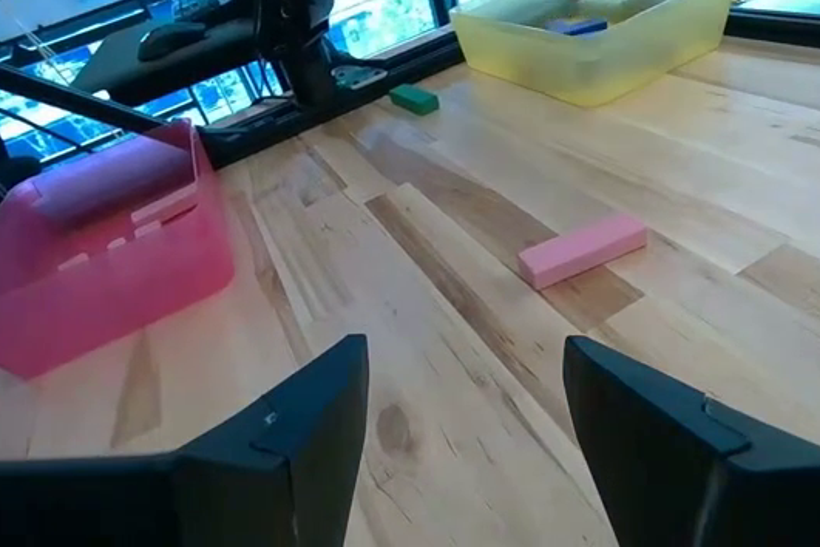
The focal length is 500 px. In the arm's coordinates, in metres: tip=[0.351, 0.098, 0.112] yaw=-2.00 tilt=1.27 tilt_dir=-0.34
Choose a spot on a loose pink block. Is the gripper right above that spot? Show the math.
Loose pink block: pixel (582, 249)
Spot straight below the gripper: below the image
Gap right in the image ≈ 0.049 m
Gap up in the image ≈ 0.163 m
Image right, in the arm's axes = (cos(yaw), sin(yaw)) = (cos(-2.00), sin(-2.00)) = (-0.416, -0.909)
Image up, in the arm's axes = (-sin(yaw), cos(yaw)) = (0.909, -0.416)
Move = gap right · image right + gap up · image up = 0.049 · (-0.416, -0.909) + 0.163 · (0.909, -0.416) = (0.128, -0.112) m
New position = tip + move = (0.351, 0.098) + (0.128, -0.112) = (0.479, -0.014) m
Distance to move = √(0.128² + (-0.112)²) = 0.170 m
Lined up (within 0.02 m)? 0.170 ≥ 0.02, so no
